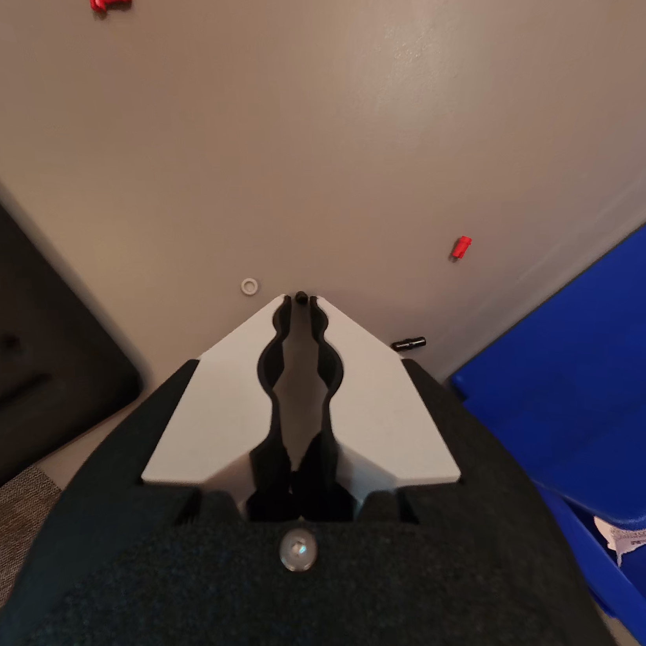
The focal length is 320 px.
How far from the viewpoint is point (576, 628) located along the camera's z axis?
4.6 cm

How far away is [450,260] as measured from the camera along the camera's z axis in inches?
6.34

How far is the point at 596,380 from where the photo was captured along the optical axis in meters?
0.11

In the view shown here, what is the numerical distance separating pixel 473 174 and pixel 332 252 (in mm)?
74

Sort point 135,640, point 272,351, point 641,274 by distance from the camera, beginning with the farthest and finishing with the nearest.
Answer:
1. point 641,274
2. point 272,351
3. point 135,640

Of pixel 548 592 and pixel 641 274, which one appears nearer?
pixel 548 592

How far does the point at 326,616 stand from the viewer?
42 mm

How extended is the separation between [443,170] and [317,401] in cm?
12.9

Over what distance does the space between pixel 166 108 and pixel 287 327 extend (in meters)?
0.10

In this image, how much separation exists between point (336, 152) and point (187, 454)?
0.13 metres

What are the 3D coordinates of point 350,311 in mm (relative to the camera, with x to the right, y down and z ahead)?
(13, -5, 161)

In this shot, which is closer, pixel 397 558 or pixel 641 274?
pixel 397 558

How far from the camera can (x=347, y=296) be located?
15.9cm

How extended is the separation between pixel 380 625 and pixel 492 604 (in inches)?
0.64

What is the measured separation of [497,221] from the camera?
0.16 metres

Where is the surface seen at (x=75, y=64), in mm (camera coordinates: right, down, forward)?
(-99, -103, 124)

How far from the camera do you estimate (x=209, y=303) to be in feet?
0.50

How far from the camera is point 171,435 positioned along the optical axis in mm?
70

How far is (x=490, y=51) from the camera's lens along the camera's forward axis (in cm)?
14.1

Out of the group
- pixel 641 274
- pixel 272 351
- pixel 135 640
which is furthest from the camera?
pixel 641 274

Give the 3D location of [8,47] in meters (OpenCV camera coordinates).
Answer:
(-0.123, -0.108, 0.119)

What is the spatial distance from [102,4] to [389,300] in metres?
0.17

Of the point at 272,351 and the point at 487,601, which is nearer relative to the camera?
the point at 487,601
